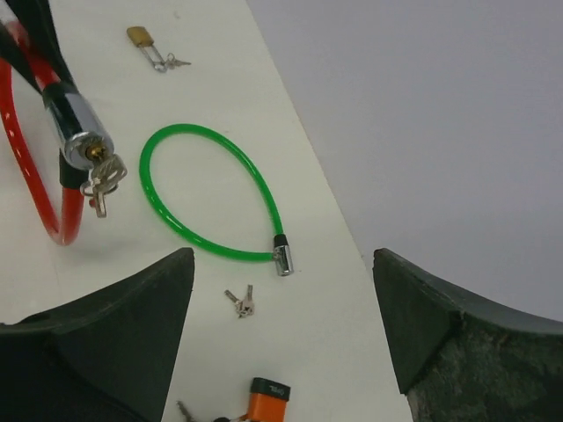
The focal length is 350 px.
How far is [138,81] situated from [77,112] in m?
0.332

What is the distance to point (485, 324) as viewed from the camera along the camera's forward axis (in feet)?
0.224

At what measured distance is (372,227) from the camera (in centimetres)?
59.3

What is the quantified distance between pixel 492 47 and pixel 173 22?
485mm

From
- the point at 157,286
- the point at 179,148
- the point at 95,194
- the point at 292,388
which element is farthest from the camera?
the point at 179,148

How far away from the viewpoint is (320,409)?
0.455m

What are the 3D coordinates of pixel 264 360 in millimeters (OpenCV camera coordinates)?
(-25, 181, 429)

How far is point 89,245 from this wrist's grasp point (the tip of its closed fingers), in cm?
28.0

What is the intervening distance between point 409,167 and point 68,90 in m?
0.469

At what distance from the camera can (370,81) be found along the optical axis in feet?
1.850

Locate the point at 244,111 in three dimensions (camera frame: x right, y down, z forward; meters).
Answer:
(-0.070, -0.180, 0.598)

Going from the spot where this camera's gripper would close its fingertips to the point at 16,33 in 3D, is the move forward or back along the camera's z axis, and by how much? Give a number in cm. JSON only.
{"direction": "forward", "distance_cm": 6.8}

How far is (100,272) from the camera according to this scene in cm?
34.5

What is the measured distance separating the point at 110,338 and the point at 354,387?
0.509 meters

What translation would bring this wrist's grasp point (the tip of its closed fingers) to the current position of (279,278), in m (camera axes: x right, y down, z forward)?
(-0.007, 0.073, 0.349)

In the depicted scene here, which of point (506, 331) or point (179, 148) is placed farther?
point (179, 148)

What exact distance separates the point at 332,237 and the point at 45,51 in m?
0.488

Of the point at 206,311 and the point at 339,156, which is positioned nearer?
the point at 206,311

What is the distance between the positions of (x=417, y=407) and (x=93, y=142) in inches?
7.27

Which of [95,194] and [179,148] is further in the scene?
[179,148]

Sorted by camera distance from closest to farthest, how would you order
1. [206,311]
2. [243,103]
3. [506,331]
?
[506,331]
[206,311]
[243,103]

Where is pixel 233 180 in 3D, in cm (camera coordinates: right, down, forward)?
(-7.6, -5.1, 51.6)

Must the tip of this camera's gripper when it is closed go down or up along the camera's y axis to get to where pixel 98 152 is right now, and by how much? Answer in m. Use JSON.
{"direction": "up", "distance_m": 0.052}

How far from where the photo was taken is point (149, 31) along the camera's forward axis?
0.523 meters

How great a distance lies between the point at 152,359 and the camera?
4.13 inches

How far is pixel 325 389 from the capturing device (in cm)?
47.3

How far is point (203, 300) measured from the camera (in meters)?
0.407
